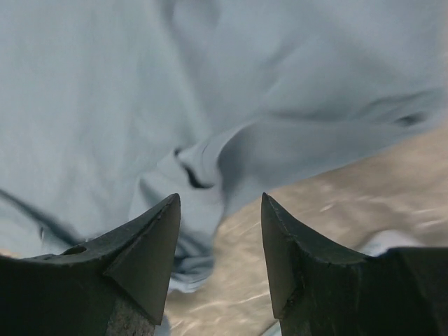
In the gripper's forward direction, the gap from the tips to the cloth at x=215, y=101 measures 99 millimetres.
